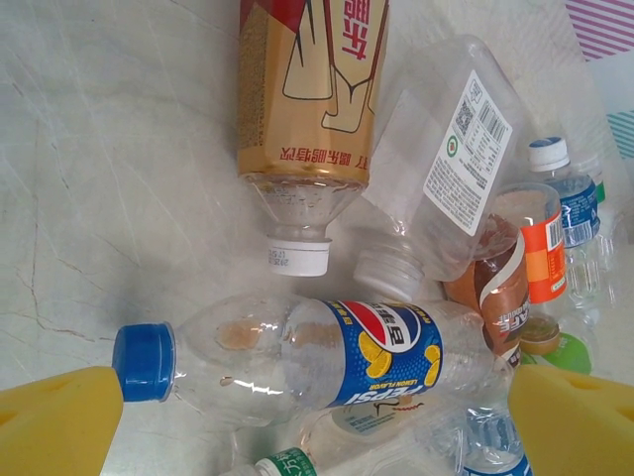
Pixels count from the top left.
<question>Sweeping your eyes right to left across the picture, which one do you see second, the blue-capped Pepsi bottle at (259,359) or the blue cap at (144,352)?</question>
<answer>The blue cap</answer>
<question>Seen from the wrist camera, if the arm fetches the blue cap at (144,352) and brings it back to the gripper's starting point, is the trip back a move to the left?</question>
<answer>No</answer>
